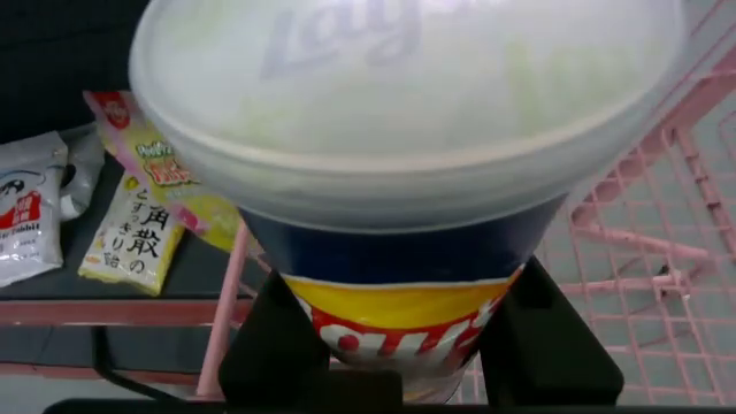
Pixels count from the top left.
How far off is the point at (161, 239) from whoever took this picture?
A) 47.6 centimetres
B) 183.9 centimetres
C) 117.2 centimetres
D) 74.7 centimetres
A
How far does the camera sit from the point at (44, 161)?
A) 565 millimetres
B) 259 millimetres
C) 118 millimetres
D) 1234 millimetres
A
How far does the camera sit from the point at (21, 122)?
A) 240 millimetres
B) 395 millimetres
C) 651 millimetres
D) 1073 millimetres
C
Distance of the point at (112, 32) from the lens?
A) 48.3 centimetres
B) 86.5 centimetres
A
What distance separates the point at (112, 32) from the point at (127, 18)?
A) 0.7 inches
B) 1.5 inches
B
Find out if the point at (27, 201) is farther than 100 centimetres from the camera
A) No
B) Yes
A
